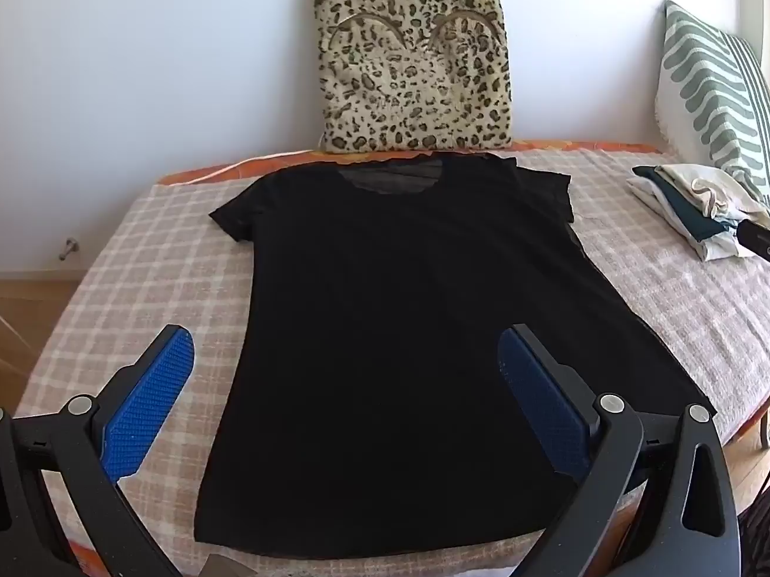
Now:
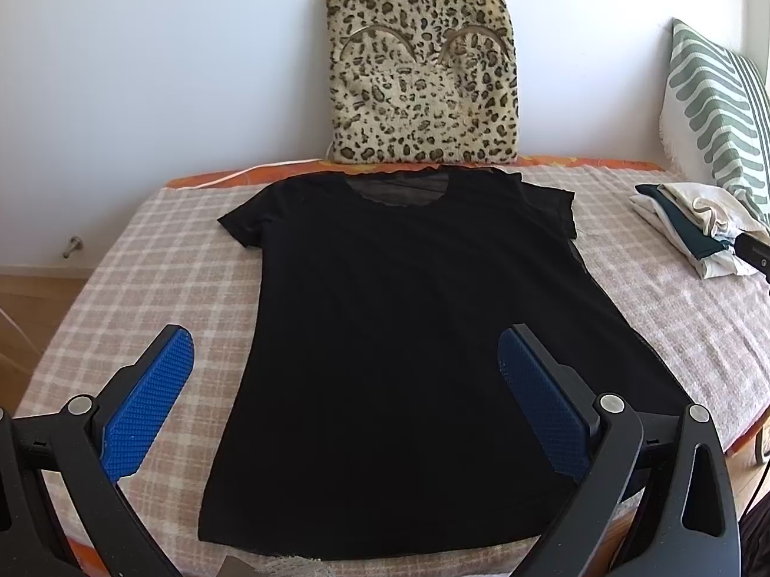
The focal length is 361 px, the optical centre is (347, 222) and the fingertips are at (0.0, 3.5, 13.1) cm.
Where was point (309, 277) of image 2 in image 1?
[301, 268]
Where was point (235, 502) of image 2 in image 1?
[232, 501]
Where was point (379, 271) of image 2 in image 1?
[373, 260]
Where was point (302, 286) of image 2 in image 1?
[295, 278]
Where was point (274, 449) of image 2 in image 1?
[269, 446]
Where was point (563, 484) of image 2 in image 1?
[563, 482]
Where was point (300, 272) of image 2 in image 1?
[293, 264]
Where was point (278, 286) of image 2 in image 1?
[271, 279]
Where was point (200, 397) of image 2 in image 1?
[194, 394]
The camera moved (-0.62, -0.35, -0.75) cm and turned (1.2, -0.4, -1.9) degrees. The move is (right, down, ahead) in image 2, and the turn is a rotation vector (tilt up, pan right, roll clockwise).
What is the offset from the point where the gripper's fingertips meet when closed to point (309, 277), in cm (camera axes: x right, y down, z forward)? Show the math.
Same point in image 1: (301, 268)
Lens distortion: small
Corrected for the turn = (301, 268) rotated by (-1.2, 0.4, 1.9) degrees = (302, 274)
Disparity in x = 302 - 309 = -7 px, too small to triangulate
Estimated depth ~ 38.3 cm
Right of the camera = (x - centre x) * depth / focal length = (309 - 347) * 38.3 / 361 = -4.0 cm
Down from the camera = (y - centre y) * depth / focal length = (277 - 222) * 38.3 / 361 = 5.8 cm
From the fingertips = (right, down, depth) - fingertips = (-4.0, 5.8, 38.3) - (0.0, 3.5, 13.1) = (-4.0, 2.3, 25.2) cm
Would closing now pinch that exact spot? no
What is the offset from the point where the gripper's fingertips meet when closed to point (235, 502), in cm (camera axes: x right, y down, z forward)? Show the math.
Same point in image 1: (232, 501)
Lens distortion: too large to triangulate
Estimated depth ~ 18.5 cm
Right of the camera ~ -7.7 cm
Down from the camera ~ 19.3 cm
From the fingertips = (right, down, depth) - fingertips = (-7.7, 19.3, 18.5) - (0.0, 3.5, 13.1) = (-7.7, 15.8, 5.4) cm
Would closing now pinch that exact spot? no
